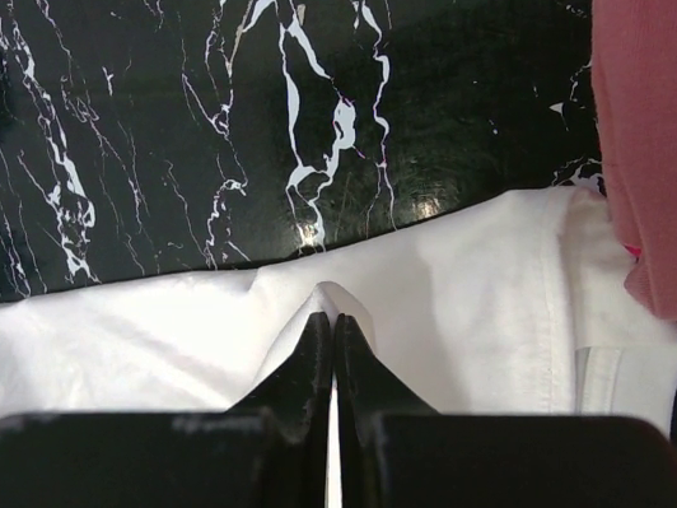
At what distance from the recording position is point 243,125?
0.798 ft

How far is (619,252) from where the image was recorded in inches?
6.62

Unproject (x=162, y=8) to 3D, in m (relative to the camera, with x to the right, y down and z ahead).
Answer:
(-0.088, -0.123, 0.248)

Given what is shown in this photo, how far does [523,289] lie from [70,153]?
296 millimetres

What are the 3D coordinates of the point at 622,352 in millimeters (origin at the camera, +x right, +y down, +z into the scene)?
(103, 36, 179)

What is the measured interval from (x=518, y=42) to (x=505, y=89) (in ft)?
0.05

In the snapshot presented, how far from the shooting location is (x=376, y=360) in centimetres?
10.4

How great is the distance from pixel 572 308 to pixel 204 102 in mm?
195

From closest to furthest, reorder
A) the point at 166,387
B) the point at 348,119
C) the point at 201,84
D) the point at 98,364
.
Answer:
1. the point at 348,119
2. the point at 201,84
3. the point at 166,387
4. the point at 98,364

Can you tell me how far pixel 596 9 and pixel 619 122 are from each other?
27 millimetres

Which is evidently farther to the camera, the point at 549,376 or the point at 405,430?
the point at 549,376

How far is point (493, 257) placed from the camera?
19.1 cm

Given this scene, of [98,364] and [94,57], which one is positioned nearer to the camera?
[94,57]

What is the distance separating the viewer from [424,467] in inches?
1.25

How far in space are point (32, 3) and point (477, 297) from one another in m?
0.31

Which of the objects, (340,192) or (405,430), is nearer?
(405,430)

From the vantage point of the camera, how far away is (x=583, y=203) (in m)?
0.17

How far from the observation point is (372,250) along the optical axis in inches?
8.77

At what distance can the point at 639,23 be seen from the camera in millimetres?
107

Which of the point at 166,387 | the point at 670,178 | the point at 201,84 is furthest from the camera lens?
the point at 166,387

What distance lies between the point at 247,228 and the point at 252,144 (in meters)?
0.04

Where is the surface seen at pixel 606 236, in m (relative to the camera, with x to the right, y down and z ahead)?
(0.092, -0.006, 0.169)

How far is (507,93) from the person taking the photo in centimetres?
17.6
